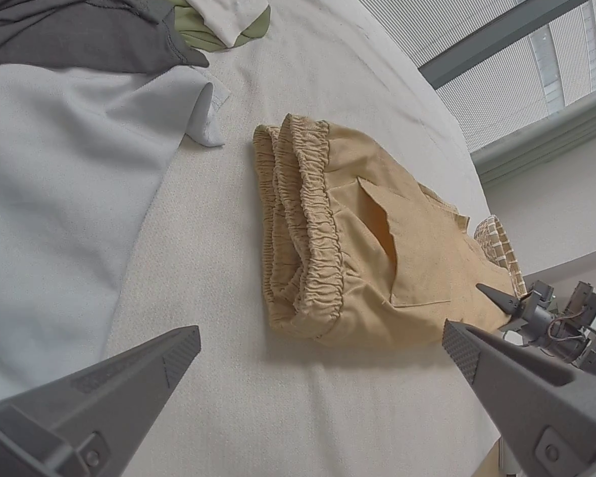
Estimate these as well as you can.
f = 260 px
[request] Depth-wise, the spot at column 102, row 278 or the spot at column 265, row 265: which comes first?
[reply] spot at column 102, row 278
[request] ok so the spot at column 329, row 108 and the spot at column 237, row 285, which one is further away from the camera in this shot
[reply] spot at column 329, row 108
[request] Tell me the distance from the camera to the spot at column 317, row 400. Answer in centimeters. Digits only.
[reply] 18
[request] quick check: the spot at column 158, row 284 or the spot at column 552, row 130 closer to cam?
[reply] spot at column 158, row 284
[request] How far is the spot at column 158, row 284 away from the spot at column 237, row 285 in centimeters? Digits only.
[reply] 5
